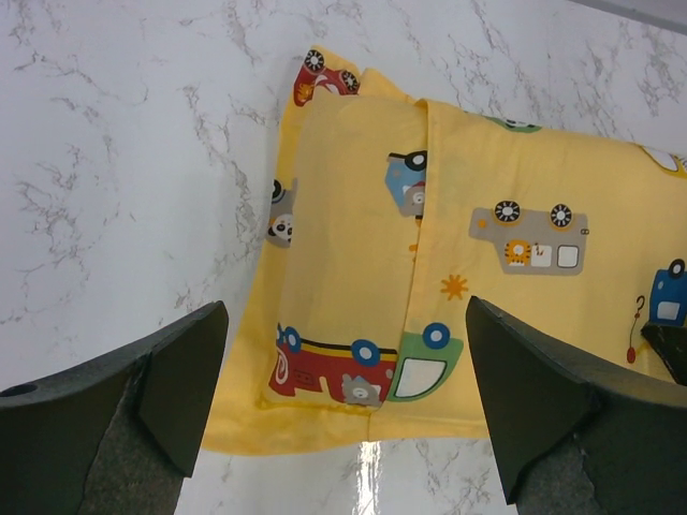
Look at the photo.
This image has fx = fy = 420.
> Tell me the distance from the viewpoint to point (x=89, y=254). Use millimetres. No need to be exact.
I'd say 342mm.
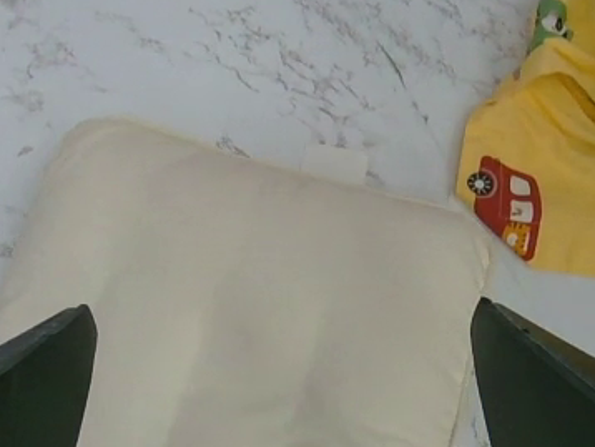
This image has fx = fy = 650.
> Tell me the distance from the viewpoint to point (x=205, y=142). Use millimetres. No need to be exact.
I'd say 501mm.
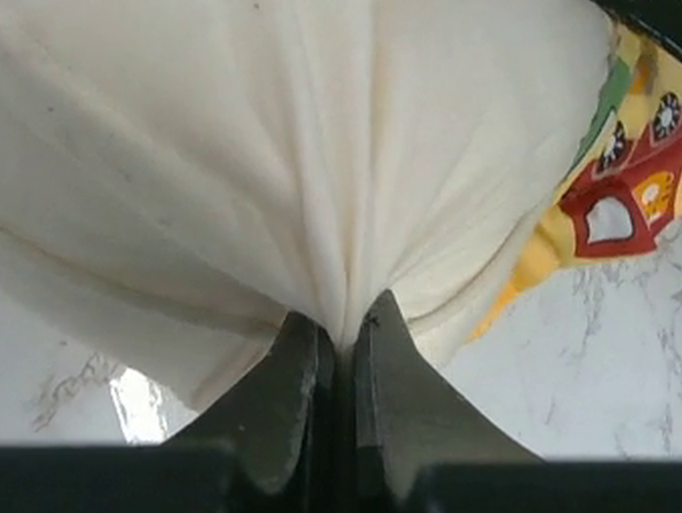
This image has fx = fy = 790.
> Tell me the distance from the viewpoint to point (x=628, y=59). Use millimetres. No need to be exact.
I'd say 264mm.
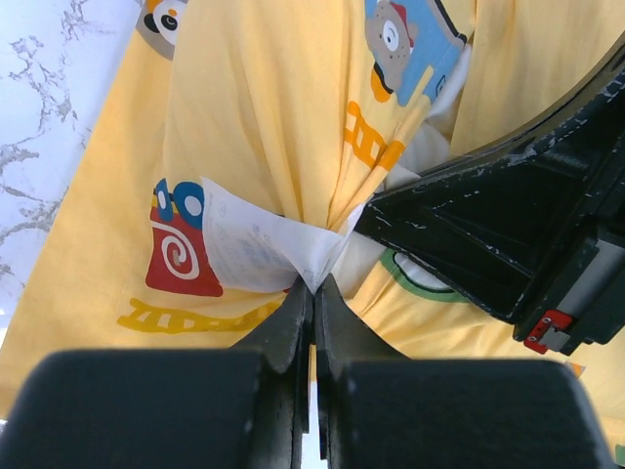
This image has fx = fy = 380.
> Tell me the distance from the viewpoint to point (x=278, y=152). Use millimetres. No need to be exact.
I'd say 133mm.
